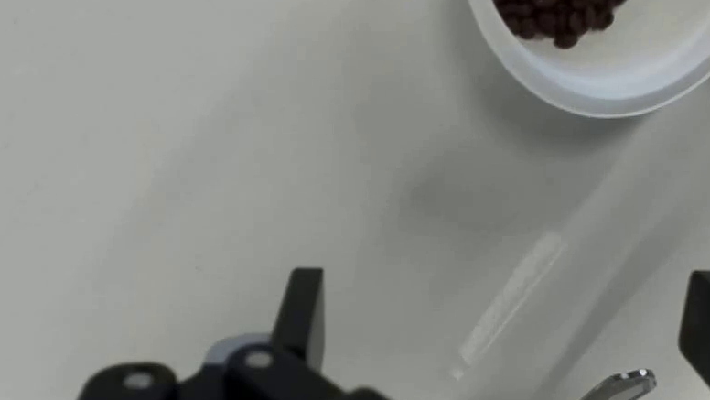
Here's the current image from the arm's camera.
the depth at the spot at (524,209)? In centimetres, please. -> About 31.2 centimetres.
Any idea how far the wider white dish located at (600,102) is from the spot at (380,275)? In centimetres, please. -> I'd say 11.5 centimetres.
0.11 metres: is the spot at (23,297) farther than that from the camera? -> Yes
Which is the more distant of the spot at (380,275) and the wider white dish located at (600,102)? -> The spot at (380,275) lies farther out.
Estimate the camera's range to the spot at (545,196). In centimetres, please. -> It's roughly 31.4 centimetres from the lens.
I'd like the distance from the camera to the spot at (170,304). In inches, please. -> I'd estimate 10.1 inches.
